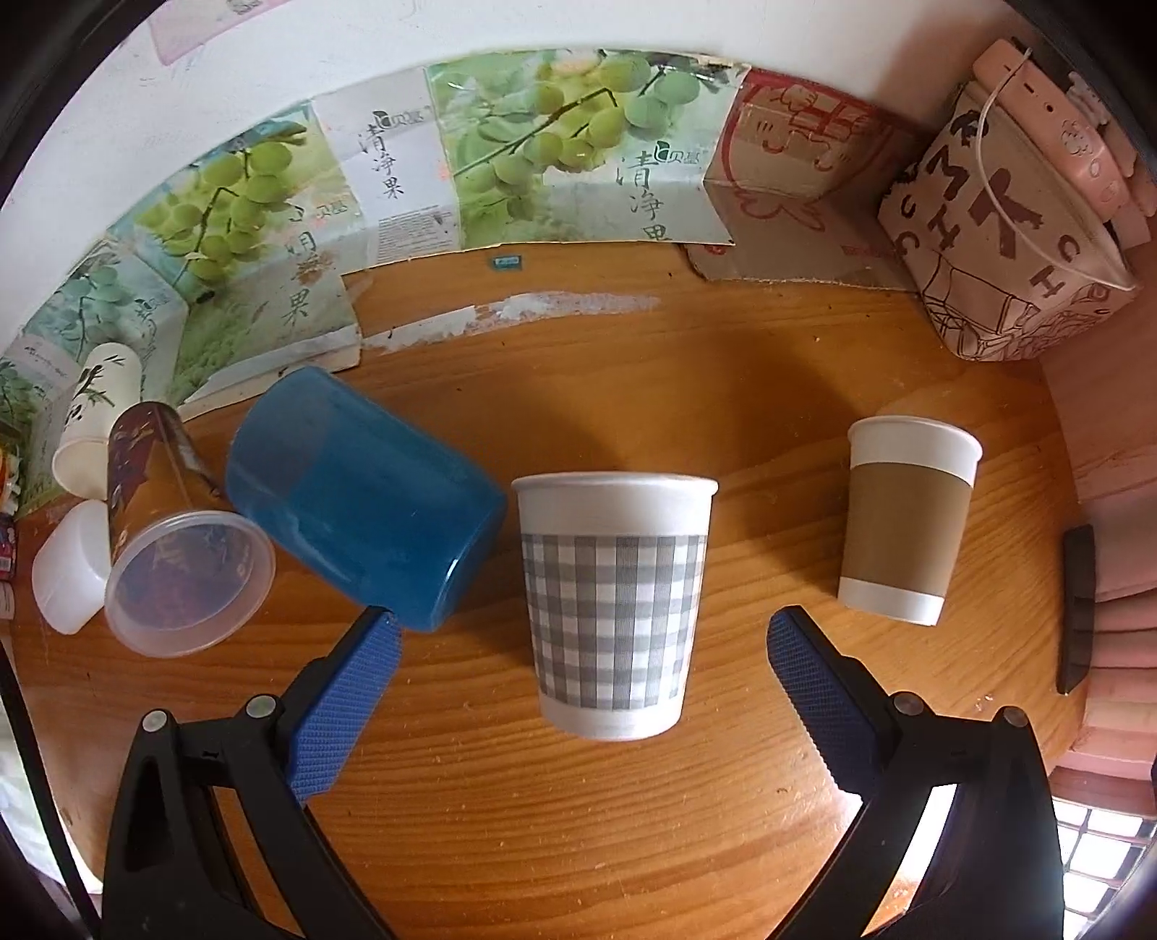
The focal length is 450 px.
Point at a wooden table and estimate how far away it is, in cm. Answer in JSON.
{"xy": [579, 832], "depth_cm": 16.1}
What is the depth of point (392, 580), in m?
0.14
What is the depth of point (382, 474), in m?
0.14
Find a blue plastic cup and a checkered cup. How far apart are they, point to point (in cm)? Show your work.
Blue plastic cup: pixel (362, 500), depth ≈ 13.5 cm
Checkered cup: pixel (615, 604), depth ≈ 12.7 cm
Difference in the image plane ≈ 8.8 cm
Depth difference = 13.5 − 12.7 = 0.8 cm
Straight-line distance = √(difference in the image plane² + depth difference²) = √(8.8² + 0.8²) = 8.8 cm
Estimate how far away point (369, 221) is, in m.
0.22
